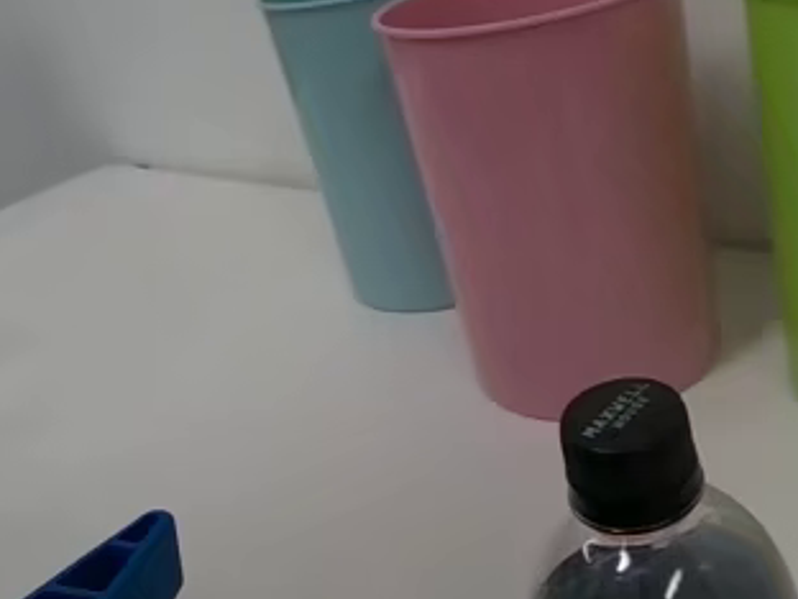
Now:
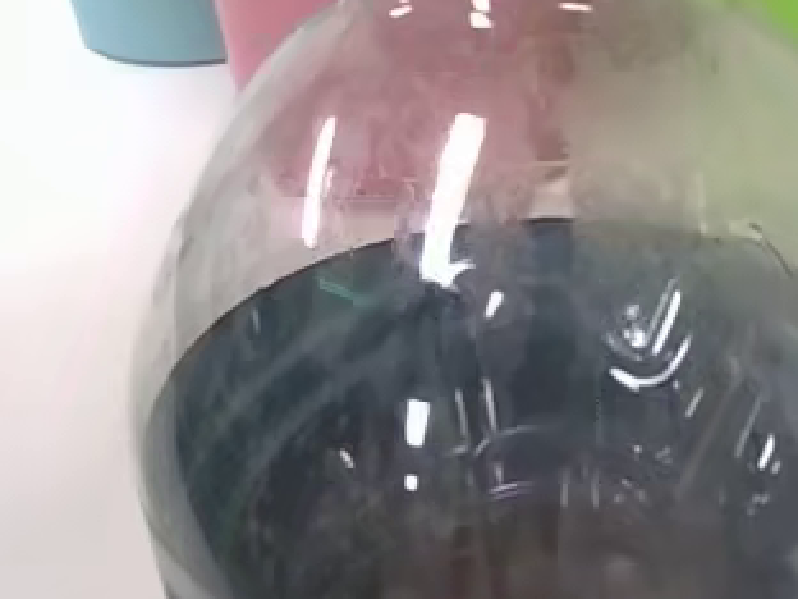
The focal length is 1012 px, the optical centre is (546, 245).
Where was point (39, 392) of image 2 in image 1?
[373, 558]
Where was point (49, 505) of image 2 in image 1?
out of view
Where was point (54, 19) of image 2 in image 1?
[333, 274]
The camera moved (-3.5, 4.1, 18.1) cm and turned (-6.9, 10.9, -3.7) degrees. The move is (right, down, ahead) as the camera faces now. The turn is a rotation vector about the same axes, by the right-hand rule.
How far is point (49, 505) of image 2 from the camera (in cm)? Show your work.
In image 1: out of view, so can't triangulate
Estimated depth ≈ 24.7 cm
